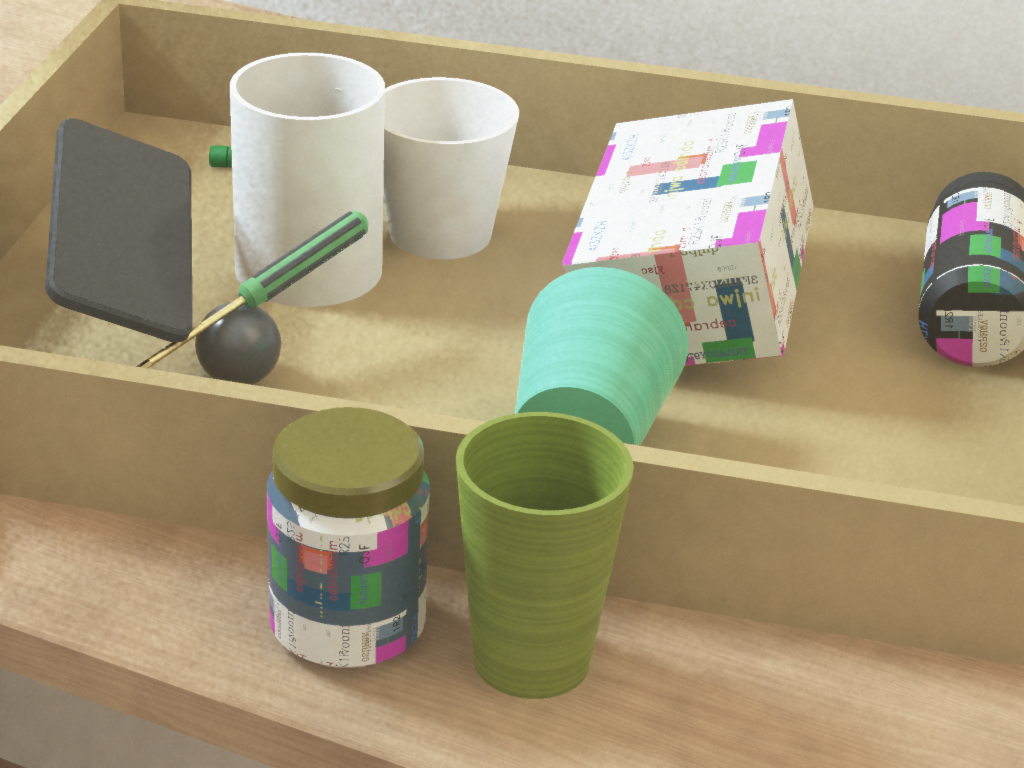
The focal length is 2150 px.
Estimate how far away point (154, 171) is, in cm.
112.2
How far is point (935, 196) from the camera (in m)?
1.250
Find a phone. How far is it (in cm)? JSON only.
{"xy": [121, 232], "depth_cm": 106.8}
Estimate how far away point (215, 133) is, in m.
1.315
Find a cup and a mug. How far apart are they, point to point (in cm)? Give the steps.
Cup: pixel (539, 553), depth: about 84.7 cm
Mug: pixel (307, 168), depth: about 110.4 cm
Difference in the image plane: about 21.2 cm
Depth difference = 110.4 - 84.7 = 25.7 cm
Distance = sqrt(difference in the image plane^2 + depth difference^2) = sqrt(21.2^2 + 25.7^2) = 33.3 cm
